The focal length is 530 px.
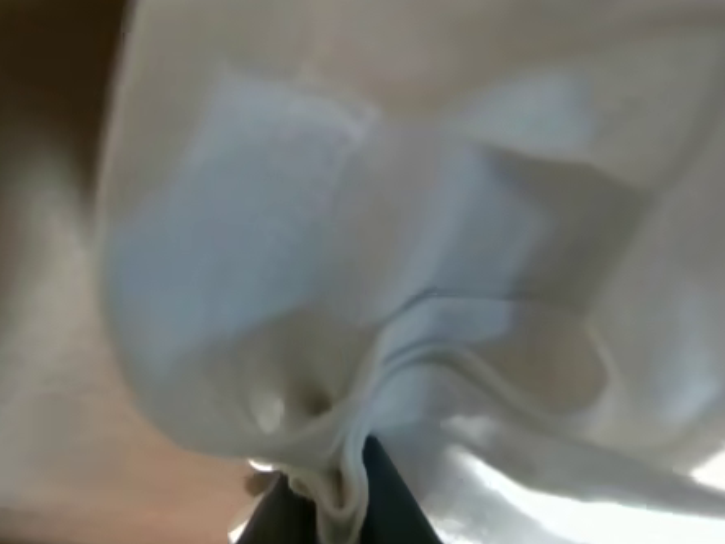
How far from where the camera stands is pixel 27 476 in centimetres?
9.0

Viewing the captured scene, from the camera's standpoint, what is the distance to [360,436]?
0.296 ft

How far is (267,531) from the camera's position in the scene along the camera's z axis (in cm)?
6.0

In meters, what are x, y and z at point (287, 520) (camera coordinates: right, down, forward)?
(-0.009, 0.030, 0.063)

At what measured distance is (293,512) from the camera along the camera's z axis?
6.5 cm

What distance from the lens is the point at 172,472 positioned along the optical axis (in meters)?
0.09

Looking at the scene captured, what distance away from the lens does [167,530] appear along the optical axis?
118 millimetres

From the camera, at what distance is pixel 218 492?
10.5 cm

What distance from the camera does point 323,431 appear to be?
8.6 centimetres

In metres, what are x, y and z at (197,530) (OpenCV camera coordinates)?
(-0.039, 0.060, 0.121)

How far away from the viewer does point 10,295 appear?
2.17 inches

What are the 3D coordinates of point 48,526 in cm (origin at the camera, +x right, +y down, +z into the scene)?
(-6.7, 5.4, 10.9)
